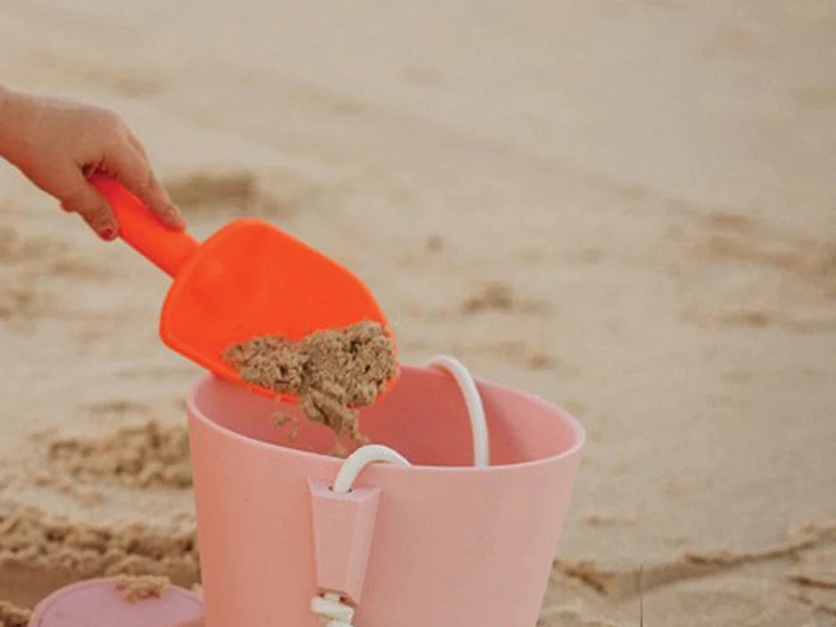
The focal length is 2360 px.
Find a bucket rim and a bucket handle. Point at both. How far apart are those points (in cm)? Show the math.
Bucket rim: pixel (418, 468), depth ≈ 95.7 cm
Bucket handle: pixel (388, 455), depth ≈ 96.2 cm
Gap in the image plane ≈ 1.3 cm
Depth gap = 96.2 - 95.7 = 0.5 cm
Straight-line distance = √(gap in the image plane² + depth gap²) = √(1.3² + 0.5²) = 1.4 cm
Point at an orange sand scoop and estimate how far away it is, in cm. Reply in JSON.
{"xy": [238, 283], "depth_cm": 108.3}
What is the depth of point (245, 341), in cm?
106.9
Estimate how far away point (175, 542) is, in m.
1.30
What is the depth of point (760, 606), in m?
1.25
